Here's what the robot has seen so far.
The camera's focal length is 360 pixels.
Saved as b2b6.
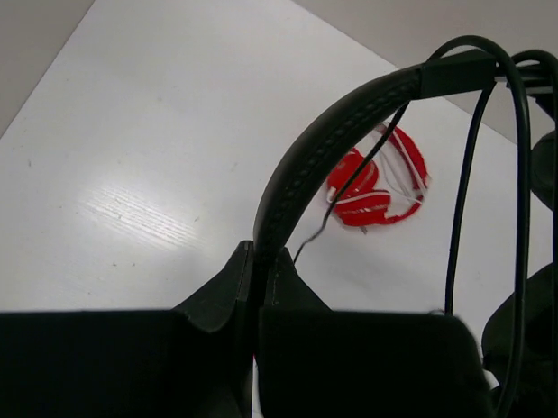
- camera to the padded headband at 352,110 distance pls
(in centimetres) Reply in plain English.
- 10.2 cm, roughly.
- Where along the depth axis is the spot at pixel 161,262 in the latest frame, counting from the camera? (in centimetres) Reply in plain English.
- Close to 52.3 cm.
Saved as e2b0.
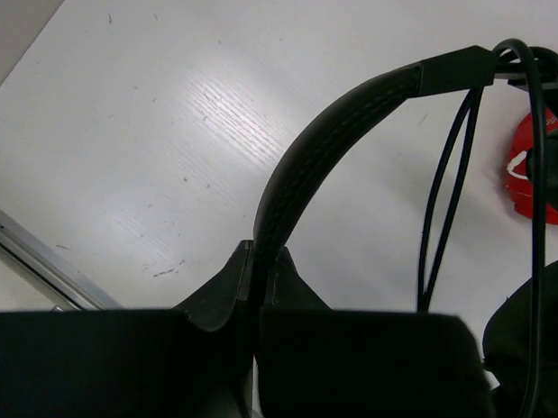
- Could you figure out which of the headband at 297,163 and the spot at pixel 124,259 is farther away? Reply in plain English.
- The farther one is the spot at pixel 124,259.
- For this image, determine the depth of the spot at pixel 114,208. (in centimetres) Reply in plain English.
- Looks like 39.2 cm.
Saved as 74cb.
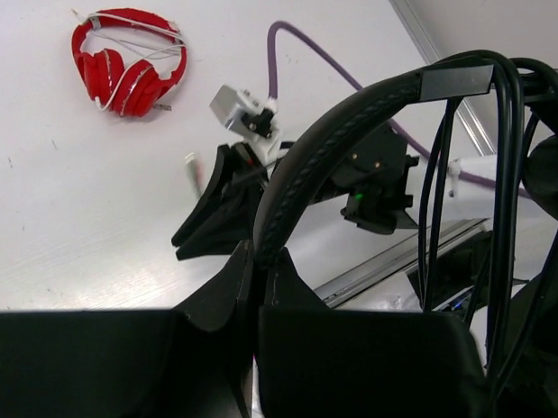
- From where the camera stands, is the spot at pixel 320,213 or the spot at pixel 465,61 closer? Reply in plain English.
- the spot at pixel 465,61
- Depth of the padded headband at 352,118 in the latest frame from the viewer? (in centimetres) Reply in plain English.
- I'd estimate 10.6 cm.
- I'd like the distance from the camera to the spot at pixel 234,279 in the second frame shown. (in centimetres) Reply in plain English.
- Its depth is about 10.2 cm.
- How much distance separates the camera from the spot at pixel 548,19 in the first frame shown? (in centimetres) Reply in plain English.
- The spot at pixel 548,19 in the first frame shown sits about 46.6 cm away.
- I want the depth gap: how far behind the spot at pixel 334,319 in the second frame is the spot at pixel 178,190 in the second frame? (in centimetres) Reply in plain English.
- By about 35.6 cm.
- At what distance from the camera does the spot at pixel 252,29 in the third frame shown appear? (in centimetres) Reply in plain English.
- That's 67.8 cm.
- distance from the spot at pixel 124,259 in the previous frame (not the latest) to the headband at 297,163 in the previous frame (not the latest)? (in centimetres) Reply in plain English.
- It's about 35.3 cm.
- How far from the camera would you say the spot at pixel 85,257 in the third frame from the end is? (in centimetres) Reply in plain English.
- It's 49.7 cm away.
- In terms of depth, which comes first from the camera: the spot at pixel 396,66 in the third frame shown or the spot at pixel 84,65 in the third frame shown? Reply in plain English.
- Looks like the spot at pixel 84,65 in the third frame shown.
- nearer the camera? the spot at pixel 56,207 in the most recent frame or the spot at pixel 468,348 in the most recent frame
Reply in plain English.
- The spot at pixel 468,348 in the most recent frame sits closer.
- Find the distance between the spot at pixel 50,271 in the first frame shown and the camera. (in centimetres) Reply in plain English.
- 48.3 cm, roughly.
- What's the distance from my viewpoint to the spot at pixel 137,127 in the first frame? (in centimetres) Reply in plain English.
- 53.4 cm or so.
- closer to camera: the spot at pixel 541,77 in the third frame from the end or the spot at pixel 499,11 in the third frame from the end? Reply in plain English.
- The spot at pixel 541,77 in the third frame from the end is closer.
